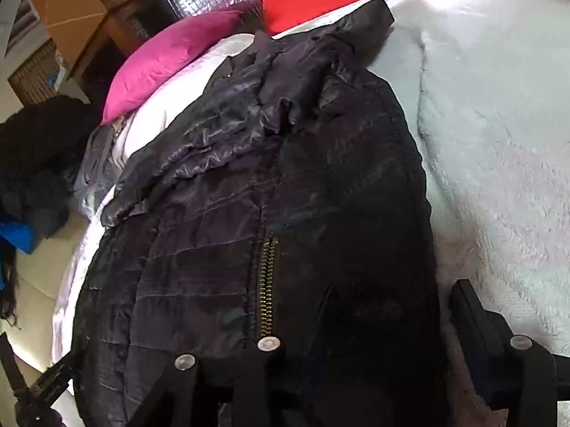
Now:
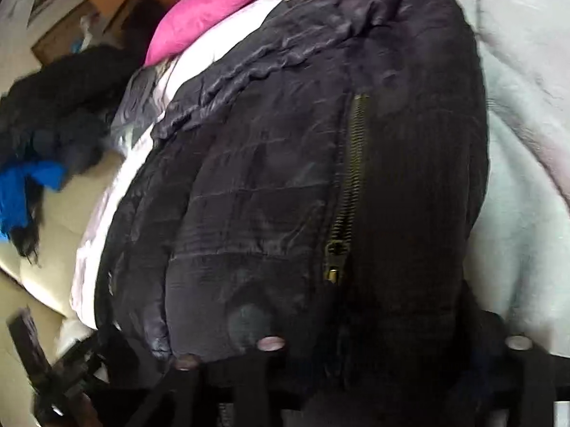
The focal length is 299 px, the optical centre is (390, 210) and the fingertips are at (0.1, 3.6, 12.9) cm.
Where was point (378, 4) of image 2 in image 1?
[290, 103]
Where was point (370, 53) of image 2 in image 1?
[286, 168]
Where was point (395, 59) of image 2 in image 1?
[311, 178]
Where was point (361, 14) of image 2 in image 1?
[274, 114]
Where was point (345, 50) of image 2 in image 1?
[261, 158]
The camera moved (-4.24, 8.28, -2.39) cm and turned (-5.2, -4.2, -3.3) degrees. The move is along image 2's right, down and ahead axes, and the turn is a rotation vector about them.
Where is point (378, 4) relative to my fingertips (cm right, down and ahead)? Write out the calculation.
Same point in image 1: (290, 103)
Lens distortion: too large to triangulate
Estimated depth: about 22.5 cm
Right of the camera: about -1.1 cm
Down from the camera: about -18.7 cm
From the fingertips = (right, down, depth) - fingertips = (-1.1, -18.7, 22.5) - (0.1, 3.6, 12.9) = (-1.2, -22.3, 9.6) cm
Would closing now pinch that exact spot? no
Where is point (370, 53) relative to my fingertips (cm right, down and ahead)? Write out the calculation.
Same point in image 1: (286, 168)
Lens distortion: too large to triangulate
Estimated depth: about 22.8 cm
Right of the camera: about -1.7 cm
Down from the camera: about -13.3 cm
From the fingertips = (right, down, depth) - fingertips = (-1.7, -13.3, 22.8) - (0.1, 3.6, 12.9) = (-1.8, -16.9, 9.9) cm
Would closing now pinch that exact spot? no
